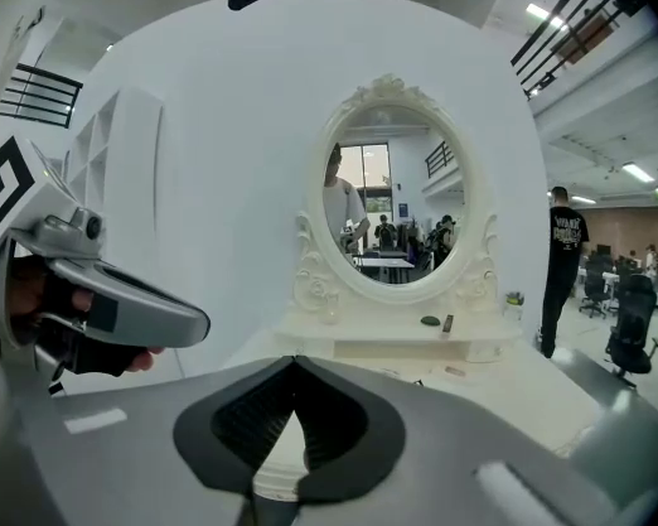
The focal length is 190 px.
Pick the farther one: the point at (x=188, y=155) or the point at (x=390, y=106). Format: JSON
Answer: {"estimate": "point at (x=188, y=155)"}
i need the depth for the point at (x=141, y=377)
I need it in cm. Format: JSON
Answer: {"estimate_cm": 54.7}
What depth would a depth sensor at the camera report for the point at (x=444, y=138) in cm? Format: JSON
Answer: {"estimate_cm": 50.4}
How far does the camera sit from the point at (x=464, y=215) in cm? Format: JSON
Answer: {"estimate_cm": 54.3}
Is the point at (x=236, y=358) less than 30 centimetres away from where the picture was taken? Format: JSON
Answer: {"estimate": false}
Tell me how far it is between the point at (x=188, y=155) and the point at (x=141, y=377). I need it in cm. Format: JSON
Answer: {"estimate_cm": 105.5}
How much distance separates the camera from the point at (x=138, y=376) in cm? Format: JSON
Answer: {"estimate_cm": 52.9}
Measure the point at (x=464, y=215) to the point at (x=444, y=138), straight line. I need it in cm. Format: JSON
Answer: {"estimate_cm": 24.7}
